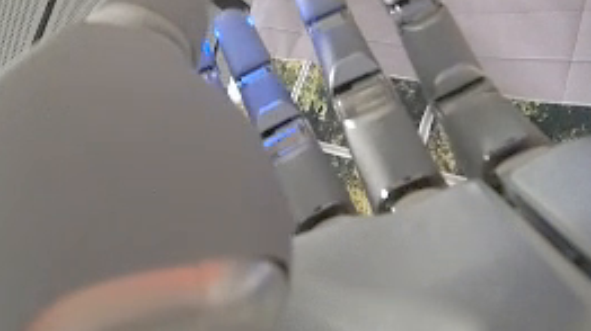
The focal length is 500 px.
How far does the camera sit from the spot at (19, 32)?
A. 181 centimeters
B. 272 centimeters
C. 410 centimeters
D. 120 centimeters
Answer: D.
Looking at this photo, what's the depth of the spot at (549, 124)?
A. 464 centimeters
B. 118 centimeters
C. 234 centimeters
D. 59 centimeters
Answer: D.
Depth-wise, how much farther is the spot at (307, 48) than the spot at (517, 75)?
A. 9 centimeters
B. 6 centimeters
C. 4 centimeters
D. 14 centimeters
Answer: D.
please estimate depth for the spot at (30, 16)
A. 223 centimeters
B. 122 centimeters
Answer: B.
